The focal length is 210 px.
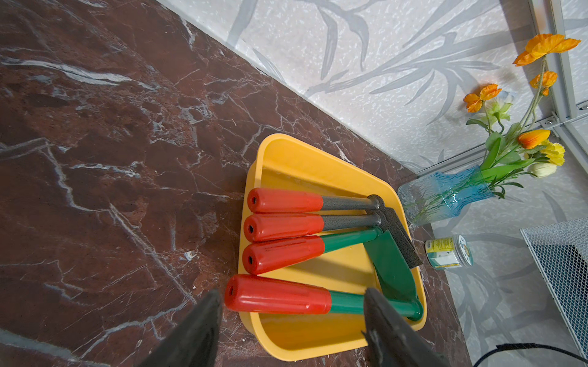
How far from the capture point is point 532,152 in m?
0.460

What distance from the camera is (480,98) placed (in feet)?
1.715

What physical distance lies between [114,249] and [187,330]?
0.614ft

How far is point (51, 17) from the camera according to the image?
0.235m

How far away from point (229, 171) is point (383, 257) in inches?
13.02

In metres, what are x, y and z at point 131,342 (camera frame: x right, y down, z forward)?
(-0.144, 0.134, 0.183)

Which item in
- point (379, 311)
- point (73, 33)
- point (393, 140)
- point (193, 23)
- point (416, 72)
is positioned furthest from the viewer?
point (393, 140)

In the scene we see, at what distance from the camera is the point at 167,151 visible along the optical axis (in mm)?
261

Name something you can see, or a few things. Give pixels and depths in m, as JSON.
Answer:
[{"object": "yellow storage box", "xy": [286, 353], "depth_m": 0.192}]

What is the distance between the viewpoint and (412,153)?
75.3cm

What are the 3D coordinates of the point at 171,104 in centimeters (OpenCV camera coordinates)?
(-16.8, -10.2, 28.7)

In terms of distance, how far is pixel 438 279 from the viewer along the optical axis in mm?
594

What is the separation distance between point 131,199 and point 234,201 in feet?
0.380

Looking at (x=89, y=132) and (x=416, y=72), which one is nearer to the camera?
(x=89, y=132)

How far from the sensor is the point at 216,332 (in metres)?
0.089

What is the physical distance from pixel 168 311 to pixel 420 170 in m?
0.910

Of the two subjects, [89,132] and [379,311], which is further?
[89,132]

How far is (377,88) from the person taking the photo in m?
0.526
